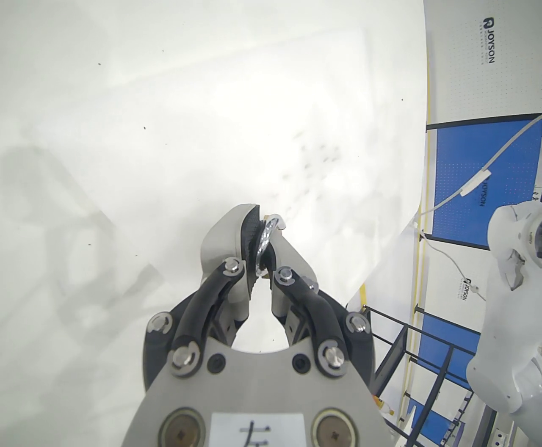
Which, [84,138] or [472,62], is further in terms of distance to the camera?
[472,62]

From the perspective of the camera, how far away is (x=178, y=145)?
12.2 centimetres

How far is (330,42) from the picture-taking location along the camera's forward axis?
0.187m

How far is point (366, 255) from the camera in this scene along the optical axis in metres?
0.345

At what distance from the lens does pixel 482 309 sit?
8.659 ft

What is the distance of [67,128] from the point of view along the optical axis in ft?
0.294

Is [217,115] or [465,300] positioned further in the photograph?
[465,300]

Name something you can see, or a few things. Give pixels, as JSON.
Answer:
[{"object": "thin shackle", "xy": [267, 235]}]

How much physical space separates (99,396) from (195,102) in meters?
0.200

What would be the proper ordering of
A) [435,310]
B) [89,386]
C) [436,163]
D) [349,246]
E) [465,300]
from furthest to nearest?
[435,310] → [465,300] → [436,163] → [349,246] → [89,386]

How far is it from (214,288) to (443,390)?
613.6 centimetres

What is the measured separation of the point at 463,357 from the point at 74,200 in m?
4.985

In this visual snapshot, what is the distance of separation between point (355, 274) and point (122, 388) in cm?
32.2

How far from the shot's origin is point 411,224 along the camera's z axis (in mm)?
2582

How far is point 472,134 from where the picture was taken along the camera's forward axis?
2.018 m

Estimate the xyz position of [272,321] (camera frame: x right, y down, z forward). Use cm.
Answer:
(0.9, 10.5, 21.6)

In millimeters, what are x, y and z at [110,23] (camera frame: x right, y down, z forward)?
(-76, -100, 90)

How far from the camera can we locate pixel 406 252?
2640 millimetres
